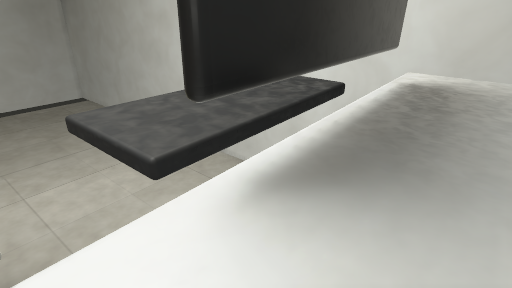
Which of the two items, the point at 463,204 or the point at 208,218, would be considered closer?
the point at 208,218

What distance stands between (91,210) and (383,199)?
2442 millimetres

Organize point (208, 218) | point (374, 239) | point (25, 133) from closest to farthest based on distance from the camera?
point (374, 239), point (208, 218), point (25, 133)

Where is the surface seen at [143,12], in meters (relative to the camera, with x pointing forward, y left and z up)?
(3.363, 1.289, 1.507)

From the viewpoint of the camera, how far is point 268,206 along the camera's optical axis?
1.062ft

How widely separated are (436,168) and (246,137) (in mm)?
327

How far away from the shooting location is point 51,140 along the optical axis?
348.1cm

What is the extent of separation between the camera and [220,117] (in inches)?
23.46

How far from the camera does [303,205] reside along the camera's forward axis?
0.33m

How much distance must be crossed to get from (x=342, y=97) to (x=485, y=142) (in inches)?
68.69

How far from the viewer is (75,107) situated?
4675 mm

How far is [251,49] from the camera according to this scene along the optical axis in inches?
14.18

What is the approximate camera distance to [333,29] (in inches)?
20.36

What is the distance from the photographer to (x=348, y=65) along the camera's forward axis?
2.09 meters

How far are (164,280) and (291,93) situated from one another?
0.62m

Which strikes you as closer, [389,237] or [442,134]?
[389,237]

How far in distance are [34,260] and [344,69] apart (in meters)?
2.38

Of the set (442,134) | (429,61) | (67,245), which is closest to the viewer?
(442,134)

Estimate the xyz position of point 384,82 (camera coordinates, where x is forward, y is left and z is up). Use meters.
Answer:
(1.970, -0.863, 0.413)

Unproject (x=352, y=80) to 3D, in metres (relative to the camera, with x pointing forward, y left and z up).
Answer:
(2.101, -0.691, 0.455)

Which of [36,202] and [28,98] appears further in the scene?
[28,98]

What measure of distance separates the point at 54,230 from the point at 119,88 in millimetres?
2685

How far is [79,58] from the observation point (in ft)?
15.72
